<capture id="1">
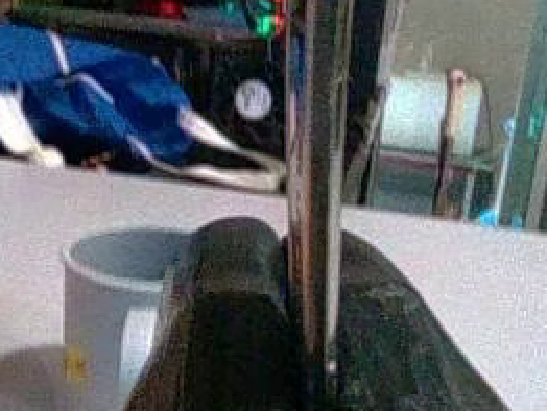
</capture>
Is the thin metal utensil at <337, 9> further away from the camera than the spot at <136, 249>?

no

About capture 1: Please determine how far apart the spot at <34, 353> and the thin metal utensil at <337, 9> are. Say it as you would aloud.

forty-two centimetres

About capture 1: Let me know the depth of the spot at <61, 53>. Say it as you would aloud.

ninety-five centimetres

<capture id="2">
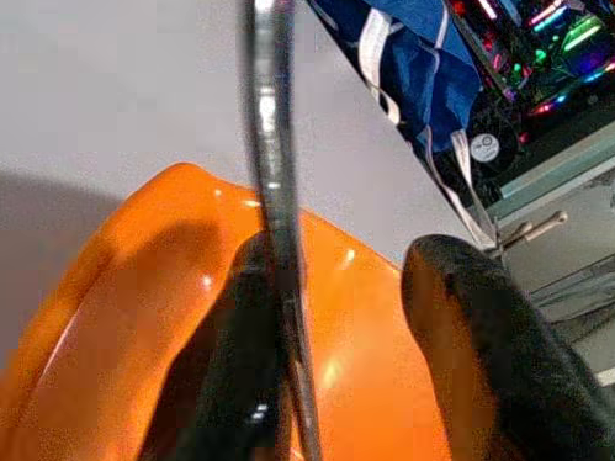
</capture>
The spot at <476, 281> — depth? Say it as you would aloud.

eight centimetres

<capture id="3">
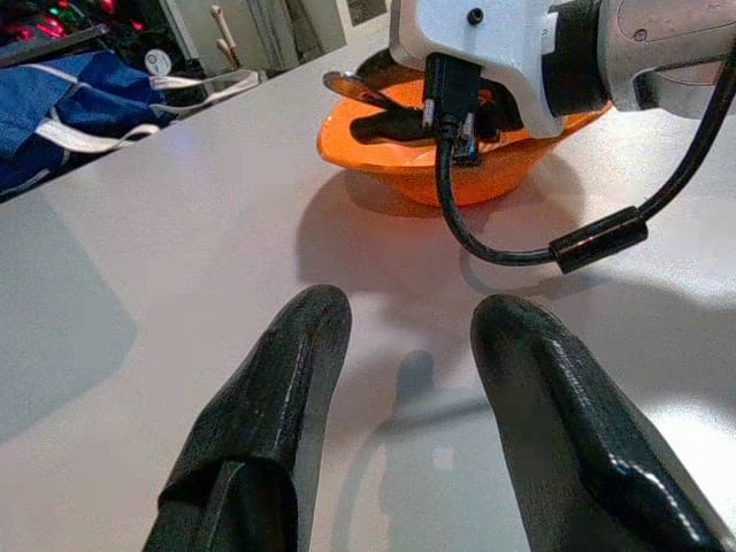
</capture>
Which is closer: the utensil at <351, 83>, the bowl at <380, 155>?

the utensil

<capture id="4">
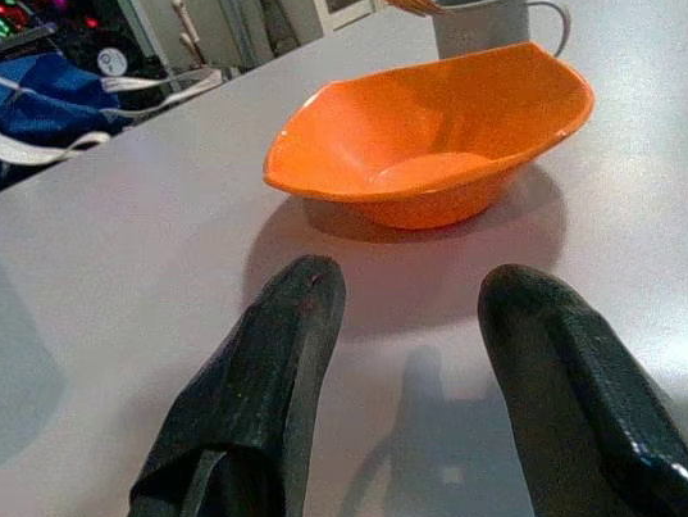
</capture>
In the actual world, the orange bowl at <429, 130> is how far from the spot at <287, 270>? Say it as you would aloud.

thirty centimetres

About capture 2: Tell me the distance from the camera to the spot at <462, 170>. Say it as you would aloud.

seventy-three centimetres

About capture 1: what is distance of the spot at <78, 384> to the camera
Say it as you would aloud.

thirty-seven centimetres

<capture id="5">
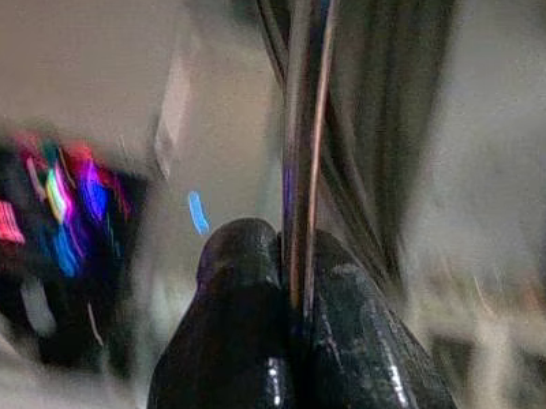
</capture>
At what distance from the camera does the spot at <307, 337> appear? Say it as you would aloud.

six centimetres

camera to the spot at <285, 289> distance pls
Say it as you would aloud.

seven centimetres

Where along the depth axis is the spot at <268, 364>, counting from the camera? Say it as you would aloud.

six centimetres

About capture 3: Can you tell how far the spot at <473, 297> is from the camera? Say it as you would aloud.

twenty-four centimetres

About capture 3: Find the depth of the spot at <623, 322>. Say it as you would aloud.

twenty-one centimetres

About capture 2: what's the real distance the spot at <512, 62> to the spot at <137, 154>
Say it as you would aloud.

one hundred ten centimetres

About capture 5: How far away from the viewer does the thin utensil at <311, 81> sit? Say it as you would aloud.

six centimetres

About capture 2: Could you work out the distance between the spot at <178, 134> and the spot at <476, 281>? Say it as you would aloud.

seventeen centimetres

